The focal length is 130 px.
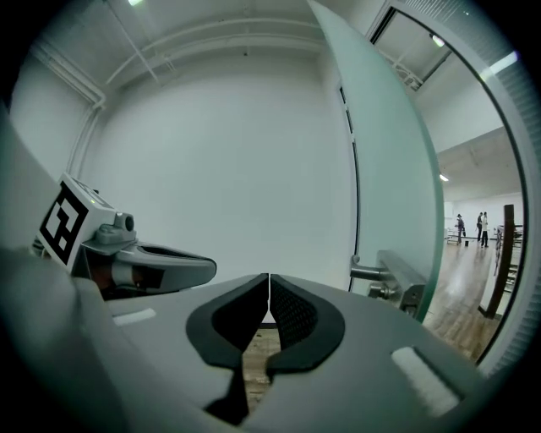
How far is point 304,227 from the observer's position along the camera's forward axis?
2.853 feet

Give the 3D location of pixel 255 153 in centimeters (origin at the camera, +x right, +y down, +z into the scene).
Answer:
(-11.2, -45.3, 88.6)

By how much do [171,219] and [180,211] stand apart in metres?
0.11

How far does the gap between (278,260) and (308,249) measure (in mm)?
222

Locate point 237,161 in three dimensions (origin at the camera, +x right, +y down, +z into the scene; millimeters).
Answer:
(-248, -389, 882)

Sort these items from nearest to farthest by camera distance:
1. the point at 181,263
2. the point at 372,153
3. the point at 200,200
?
the point at 181,263
the point at 372,153
the point at 200,200

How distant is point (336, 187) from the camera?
0.86 meters

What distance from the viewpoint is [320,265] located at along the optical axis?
2.833 feet

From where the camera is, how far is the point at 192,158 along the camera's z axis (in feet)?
2.87

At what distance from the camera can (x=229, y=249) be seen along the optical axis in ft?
2.85

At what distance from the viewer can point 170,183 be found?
865 mm

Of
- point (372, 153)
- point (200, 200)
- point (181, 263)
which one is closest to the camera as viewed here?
point (181, 263)

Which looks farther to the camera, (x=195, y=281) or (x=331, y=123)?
(x=331, y=123)

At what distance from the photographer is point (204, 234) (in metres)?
0.87

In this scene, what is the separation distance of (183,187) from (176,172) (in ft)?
0.51

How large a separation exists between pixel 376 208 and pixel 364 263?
32.6 cm

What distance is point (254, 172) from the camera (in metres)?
0.88

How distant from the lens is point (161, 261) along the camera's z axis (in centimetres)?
9.0

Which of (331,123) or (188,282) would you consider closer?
(188,282)

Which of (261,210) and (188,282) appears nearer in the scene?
(188,282)

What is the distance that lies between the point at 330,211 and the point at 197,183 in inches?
39.37

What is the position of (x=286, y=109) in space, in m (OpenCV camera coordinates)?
(0.138, -0.900, 0.904)

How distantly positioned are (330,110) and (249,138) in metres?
0.77
